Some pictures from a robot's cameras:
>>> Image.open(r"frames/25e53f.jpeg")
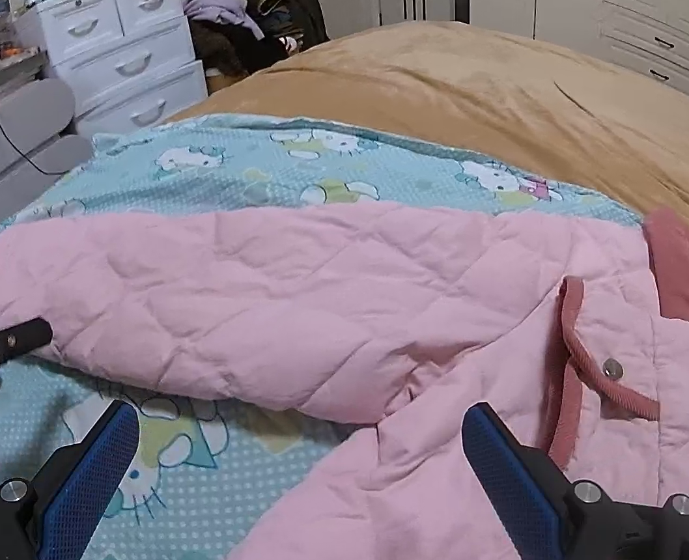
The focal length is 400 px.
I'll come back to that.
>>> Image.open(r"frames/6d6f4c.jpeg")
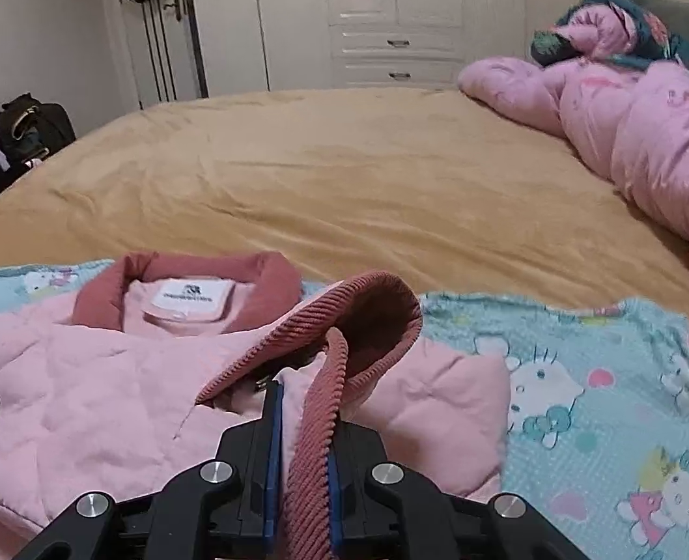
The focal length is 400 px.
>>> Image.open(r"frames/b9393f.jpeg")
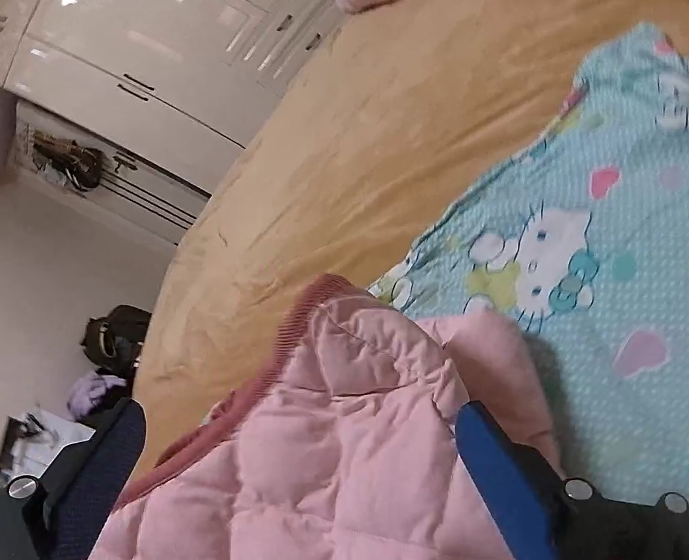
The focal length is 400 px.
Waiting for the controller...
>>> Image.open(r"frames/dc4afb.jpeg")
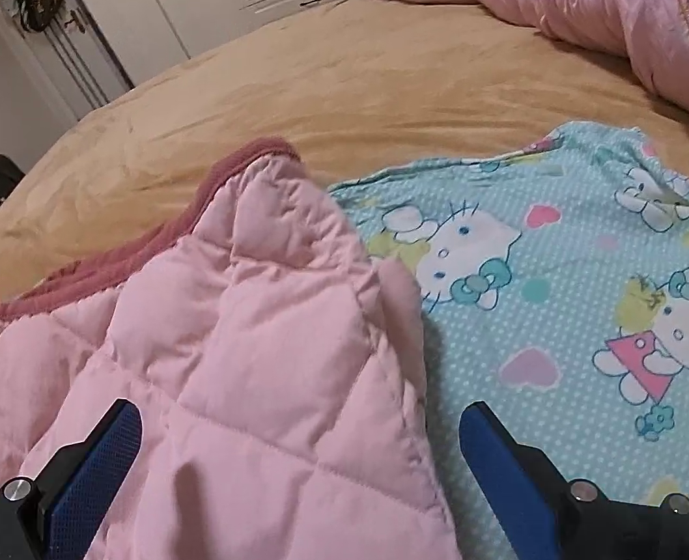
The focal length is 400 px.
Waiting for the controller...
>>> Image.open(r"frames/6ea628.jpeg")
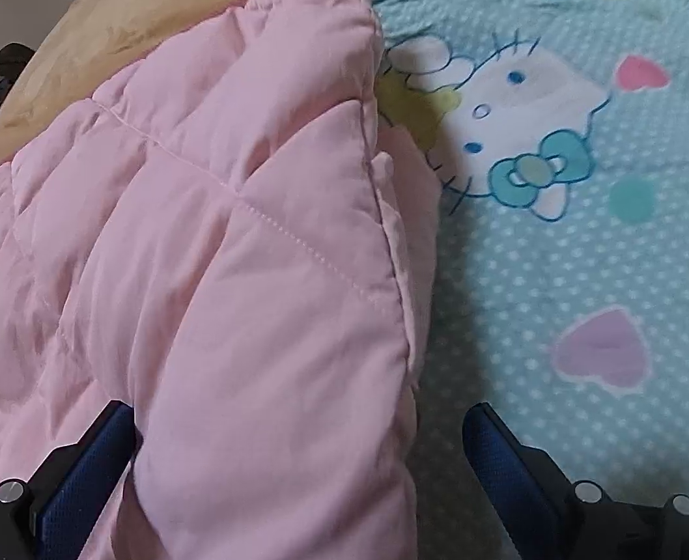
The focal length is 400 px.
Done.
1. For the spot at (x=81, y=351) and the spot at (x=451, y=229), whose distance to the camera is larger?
the spot at (x=451, y=229)
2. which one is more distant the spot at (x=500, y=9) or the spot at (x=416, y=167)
the spot at (x=500, y=9)
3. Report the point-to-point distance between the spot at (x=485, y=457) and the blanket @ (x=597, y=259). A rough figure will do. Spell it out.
eight centimetres
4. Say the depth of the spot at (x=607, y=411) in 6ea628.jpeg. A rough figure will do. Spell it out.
eleven centimetres
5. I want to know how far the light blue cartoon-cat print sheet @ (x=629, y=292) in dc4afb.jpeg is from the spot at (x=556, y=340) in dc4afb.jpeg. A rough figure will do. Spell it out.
seven centimetres
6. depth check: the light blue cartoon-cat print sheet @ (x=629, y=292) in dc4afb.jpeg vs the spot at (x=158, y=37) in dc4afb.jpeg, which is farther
the spot at (x=158, y=37) in dc4afb.jpeg
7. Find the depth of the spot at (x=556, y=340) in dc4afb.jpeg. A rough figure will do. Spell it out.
twenty-two centimetres
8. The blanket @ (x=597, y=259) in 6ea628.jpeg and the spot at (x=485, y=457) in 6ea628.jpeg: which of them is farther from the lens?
the blanket @ (x=597, y=259) in 6ea628.jpeg
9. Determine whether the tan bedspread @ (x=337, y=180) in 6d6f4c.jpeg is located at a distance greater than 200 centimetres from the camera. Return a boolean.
false
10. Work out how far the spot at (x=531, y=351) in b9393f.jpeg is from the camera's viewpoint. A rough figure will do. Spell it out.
twenty-five centimetres
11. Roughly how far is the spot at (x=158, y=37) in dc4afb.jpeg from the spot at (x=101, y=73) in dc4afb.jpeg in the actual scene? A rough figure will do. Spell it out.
seventy centimetres
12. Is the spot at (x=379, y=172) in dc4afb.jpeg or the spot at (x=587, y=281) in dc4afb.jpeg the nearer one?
the spot at (x=587, y=281) in dc4afb.jpeg
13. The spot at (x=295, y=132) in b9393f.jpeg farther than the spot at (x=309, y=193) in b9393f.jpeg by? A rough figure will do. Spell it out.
thirty-one centimetres
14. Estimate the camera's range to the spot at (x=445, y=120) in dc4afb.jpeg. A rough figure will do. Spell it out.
forty-two centimetres
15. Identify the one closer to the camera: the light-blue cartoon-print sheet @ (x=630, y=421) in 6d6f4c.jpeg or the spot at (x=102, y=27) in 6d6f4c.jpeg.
the light-blue cartoon-print sheet @ (x=630, y=421) in 6d6f4c.jpeg
